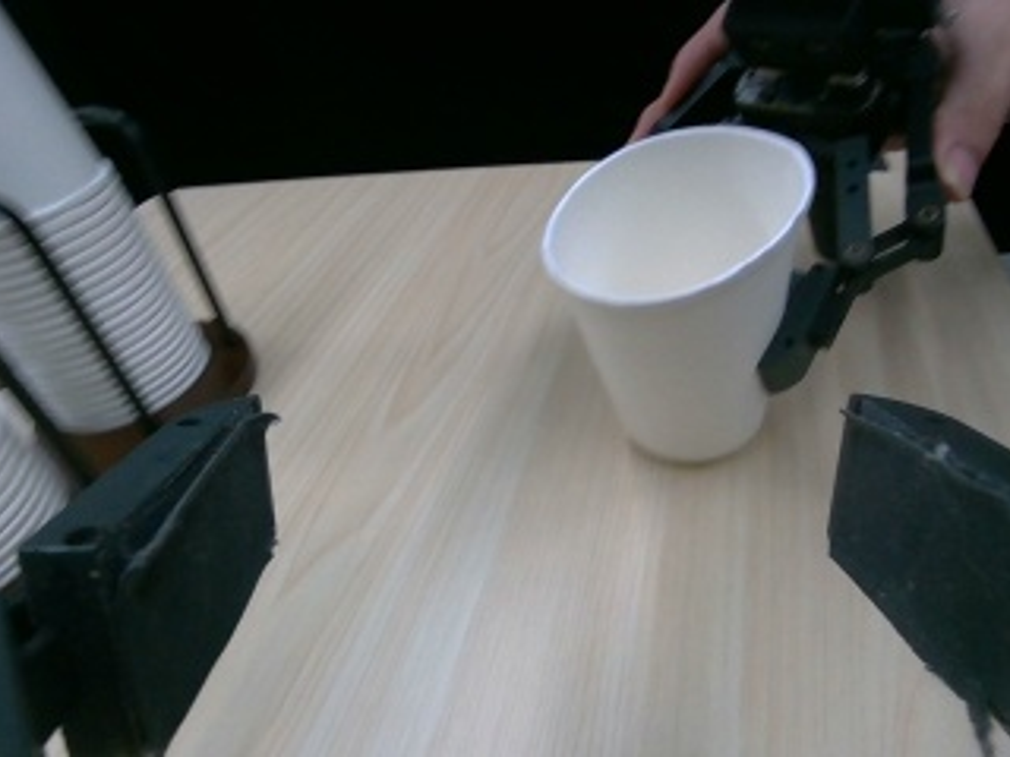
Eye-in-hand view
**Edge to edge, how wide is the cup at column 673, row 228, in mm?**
~72 millimeters

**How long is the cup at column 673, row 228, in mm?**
~113 millimeters

